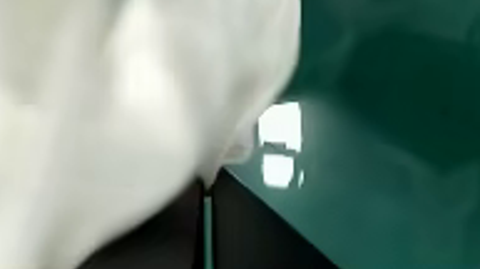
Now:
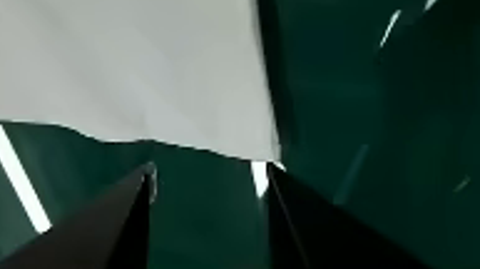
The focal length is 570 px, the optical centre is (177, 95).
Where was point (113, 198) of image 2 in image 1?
on the gripper
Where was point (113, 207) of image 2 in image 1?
on the gripper
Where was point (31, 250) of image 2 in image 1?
on the gripper
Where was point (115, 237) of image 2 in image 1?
on the gripper
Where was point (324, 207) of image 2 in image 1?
on the gripper
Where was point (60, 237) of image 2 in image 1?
on the gripper
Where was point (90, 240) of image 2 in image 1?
on the gripper
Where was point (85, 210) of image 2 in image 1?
on the gripper
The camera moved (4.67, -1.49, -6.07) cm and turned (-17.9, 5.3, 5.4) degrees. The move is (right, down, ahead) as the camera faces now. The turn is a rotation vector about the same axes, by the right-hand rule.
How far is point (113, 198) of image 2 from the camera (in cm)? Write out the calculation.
In image 1: it moves with the camera, so can't triangulate
Depth ~ 13.9 cm
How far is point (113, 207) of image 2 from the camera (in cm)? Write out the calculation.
In image 1: it moves with the camera, so can't triangulate
Depth ~ 13.3 cm
